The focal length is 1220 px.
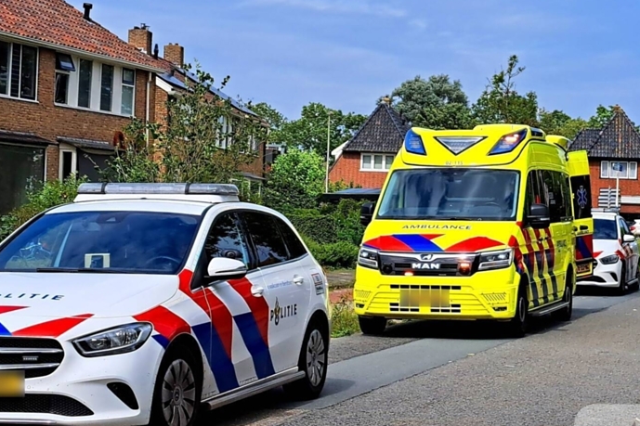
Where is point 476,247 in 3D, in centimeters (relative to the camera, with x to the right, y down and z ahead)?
(189, 42, 1480)

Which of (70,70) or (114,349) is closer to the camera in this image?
(114,349)

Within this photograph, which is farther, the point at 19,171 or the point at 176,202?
the point at 19,171

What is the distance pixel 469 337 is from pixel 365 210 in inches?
83.8

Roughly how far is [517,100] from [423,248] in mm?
35245

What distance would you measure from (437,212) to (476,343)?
182 centimetres

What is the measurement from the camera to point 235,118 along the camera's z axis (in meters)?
24.1

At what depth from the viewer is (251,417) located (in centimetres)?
915

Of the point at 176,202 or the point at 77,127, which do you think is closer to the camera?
the point at 176,202

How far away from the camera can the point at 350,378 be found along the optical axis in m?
11.5

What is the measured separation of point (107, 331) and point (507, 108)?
141 ft

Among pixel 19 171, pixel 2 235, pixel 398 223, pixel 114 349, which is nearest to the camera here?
pixel 114 349

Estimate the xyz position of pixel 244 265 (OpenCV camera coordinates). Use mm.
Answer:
(-543, 382, 8779)

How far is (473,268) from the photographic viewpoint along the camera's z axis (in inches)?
582

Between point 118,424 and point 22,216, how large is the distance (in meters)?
17.8

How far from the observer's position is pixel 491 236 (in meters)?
14.9

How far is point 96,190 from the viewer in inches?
374

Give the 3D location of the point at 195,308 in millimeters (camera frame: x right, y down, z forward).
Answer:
(-819, 629, 7998)

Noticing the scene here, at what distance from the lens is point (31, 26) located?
34187mm

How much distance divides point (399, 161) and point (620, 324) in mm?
4184

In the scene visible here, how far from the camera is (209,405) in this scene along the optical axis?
8.16 m

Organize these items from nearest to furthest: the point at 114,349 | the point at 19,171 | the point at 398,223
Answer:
the point at 114,349 → the point at 398,223 → the point at 19,171

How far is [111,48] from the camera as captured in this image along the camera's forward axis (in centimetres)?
3779
